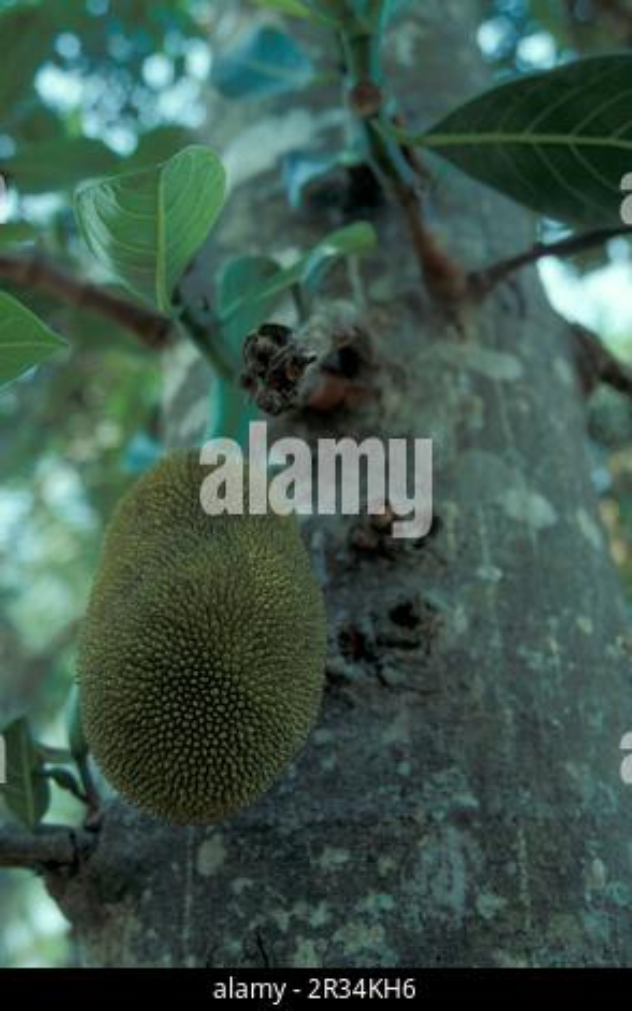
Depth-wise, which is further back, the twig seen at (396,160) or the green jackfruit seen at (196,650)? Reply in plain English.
As for the twig seen at (396,160) and the green jackfruit seen at (196,650), the farther away is the twig.
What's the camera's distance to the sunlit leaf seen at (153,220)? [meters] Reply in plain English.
Seen from the camera, the sunlit leaf seen at (153,220) lies at a depth of 1.18 m.
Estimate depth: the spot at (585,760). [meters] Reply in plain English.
The camera sees the spot at (585,760) at a depth of 1.20 m.
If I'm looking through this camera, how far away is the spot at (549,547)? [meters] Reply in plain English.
Seen from the camera, the spot at (549,547) lies at a depth of 1.32 m.
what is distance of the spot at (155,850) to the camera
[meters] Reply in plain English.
Relative to the camera, the spot at (155,850) sits at a depth of 1.21 m.
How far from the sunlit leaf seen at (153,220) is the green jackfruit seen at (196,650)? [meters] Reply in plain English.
The green jackfruit seen at (196,650) and the sunlit leaf seen at (153,220) sit about 0.30 m from each other.
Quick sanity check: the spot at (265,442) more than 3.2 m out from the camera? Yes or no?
no
